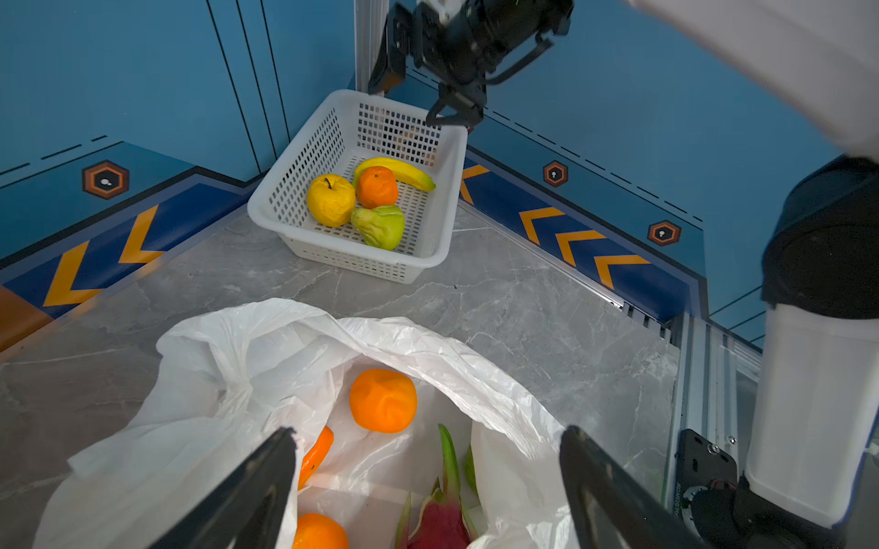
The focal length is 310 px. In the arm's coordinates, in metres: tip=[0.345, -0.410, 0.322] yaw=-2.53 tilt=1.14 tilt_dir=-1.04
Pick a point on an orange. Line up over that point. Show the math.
Orange: at (382, 399)
Where the gripper would land: (378, 507)
Offset right in the picture ≈ -0.005 m
Offset up in the picture ≈ 0.084 m
Picture right, in the arm's axes = (cos(yaw), sin(yaw)) = (cos(-2.53), sin(-2.53)) = (-0.819, -0.574)
Picture up, in the arm's axes = (-sin(yaw), cos(yaw)) = (0.574, -0.819)
Move = offset right * picture right + offset up * picture up = -0.005 * (-0.819, -0.574) + 0.084 * (0.574, -0.819) = (0.052, -0.066) m
Goal = tip + move = (0.345, -0.410) + (0.052, -0.066) = (0.397, -0.476) m
Length of the move = sqrt(0.052^2 + (-0.066)^2) = 0.084 m
Lined up already (within 0.02 m)? 0.084 >= 0.02, so no
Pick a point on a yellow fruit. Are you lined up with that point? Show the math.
Yellow fruit: at (331, 191)
Where the gripper would land: (378, 507)
Offset right in the picture ≈ -0.108 m
Offset up in the picture ≈ 0.367 m
Picture right, in the arm's axes = (cos(yaw), sin(yaw)) = (cos(-2.53), sin(-2.53)) = (-0.819, -0.574)
Picture up, in the arm's axes = (-sin(yaw), cos(yaw)) = (0.574, -0.819)
Move = offset right * picture right + offset up * picture up = -0.108 * (-0.819, -0.574) + 0.367 * (0.574, -0.819) = (0.299, -0.239) m
Goal = tip + move = (0.345, -0.410) + (0.299, -0.239) = (0.644, -0.649) m
Length of the move = sqrt(0.299^2 + (-0.239)^2) = 0.383 m
Lined up (within 0.02 m)? 0.383 >= 0.02, so no
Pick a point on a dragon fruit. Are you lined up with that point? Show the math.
Dragon fruit: at (444, 530)
Where the gripper would land: (378, 507)
Offset right in the picture ≈ 0.057 m
Offset up in the picture ≈ -0.019 m
Picture right, in the arm's axes = (cos(yaw), sin(yaw)) = (cos(-2.53), sin(-2.53)) = (-0.819, -0.574)
Picture up, in the arm's axes = (-sin(yaw), cos(yaw)) = (0.574, -0.819)
Move = offset right * picture right + offset up * picture up = 0.057 * (-0.819, -0.574) + (-0.019) * (0.574, -0.819) = (-0.058, -0.017) m
Goal = tip + move = (0.345, -0.410) + (-0.058, -0.017) = (0.287, -0.427) m
Length of the move = sqrt((-0.058)^2 + (-0.017)^2) = 0.060 m
Lined up (within 0.02 m)? 0.060 >= 0.02, so no
